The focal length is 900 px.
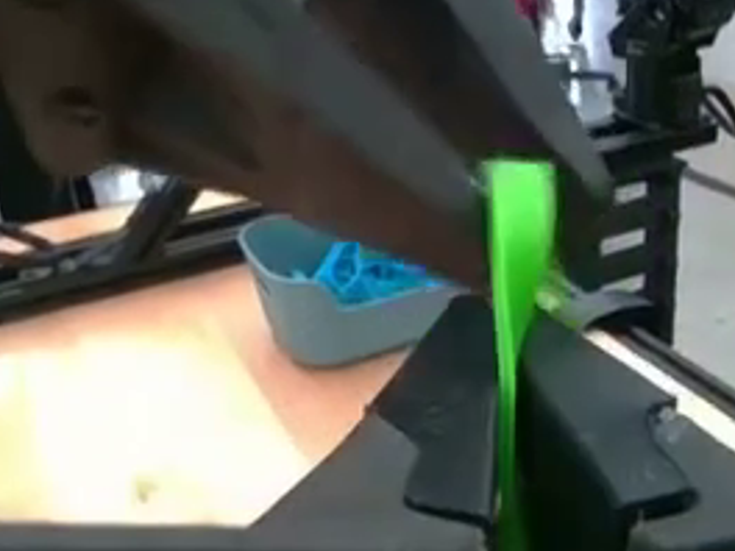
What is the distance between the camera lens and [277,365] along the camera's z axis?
51.0 cm

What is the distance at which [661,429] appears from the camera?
7.1cm

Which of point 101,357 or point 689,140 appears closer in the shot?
point 101,357

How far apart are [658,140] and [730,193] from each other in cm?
221.3

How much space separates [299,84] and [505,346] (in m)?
0.046

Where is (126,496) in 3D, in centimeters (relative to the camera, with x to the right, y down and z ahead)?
(-10.8, 9.8, 42.1)

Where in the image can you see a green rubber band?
(513,368)

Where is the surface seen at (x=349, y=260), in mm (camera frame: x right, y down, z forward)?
(-10, -10, 530)

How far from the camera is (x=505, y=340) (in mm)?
89

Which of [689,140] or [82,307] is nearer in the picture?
[82,307]

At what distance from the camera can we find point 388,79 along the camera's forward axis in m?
0.144

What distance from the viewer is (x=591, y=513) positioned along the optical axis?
2.69 inches

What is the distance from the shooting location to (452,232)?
0.370ft

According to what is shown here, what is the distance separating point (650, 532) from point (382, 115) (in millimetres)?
69

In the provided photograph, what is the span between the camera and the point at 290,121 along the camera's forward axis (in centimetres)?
11.7

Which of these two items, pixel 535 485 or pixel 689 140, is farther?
pixel 689 140

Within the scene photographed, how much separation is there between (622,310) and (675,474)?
464 mm

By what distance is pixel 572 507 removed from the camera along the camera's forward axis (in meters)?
0.074
